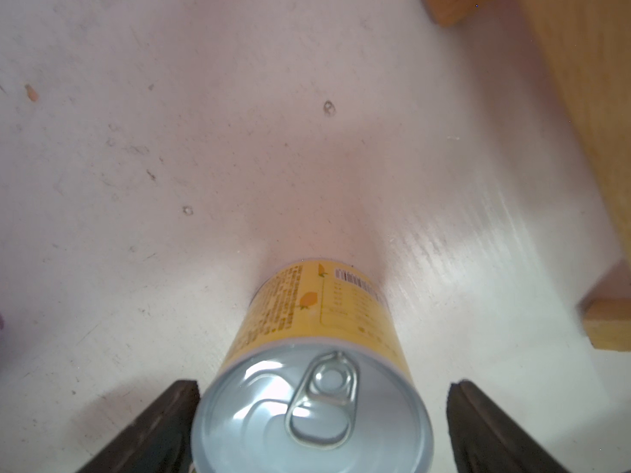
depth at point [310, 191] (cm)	13.2
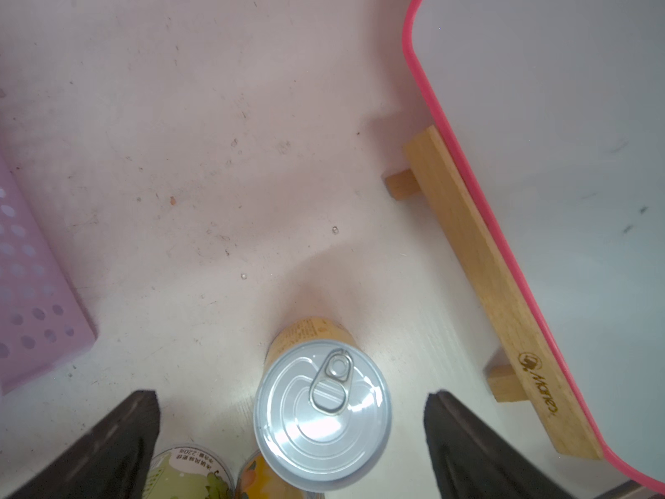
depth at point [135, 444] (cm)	7.9
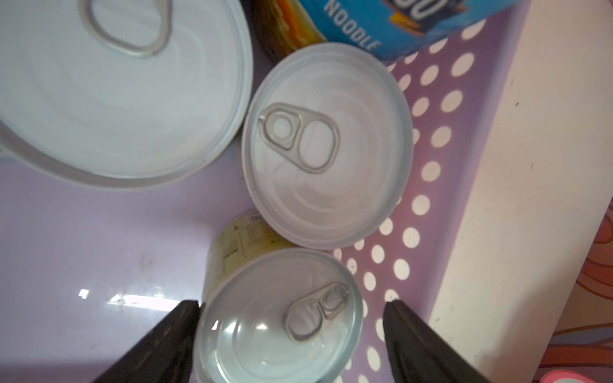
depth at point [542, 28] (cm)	20.1
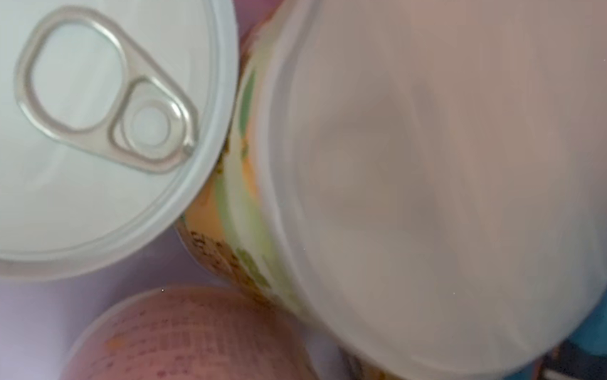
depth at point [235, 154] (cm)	8.2
